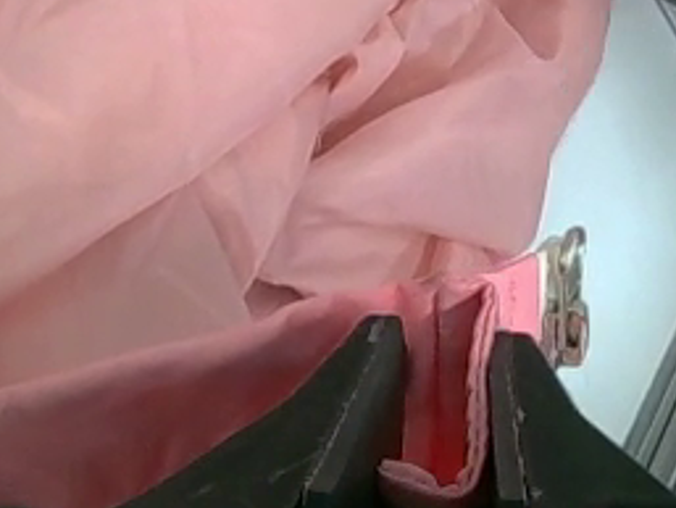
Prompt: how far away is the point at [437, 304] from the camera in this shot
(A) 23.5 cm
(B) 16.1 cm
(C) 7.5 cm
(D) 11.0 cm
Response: (B)

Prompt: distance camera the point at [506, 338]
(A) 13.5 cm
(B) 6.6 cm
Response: (A)

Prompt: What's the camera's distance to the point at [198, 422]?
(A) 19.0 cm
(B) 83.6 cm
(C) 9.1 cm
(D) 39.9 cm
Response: (A)

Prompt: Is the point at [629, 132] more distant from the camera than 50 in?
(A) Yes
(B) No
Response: (B)

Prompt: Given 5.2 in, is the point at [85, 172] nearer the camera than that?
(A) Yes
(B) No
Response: (B)

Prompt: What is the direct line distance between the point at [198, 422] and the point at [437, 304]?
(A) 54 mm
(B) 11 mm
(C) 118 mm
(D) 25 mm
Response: (A)

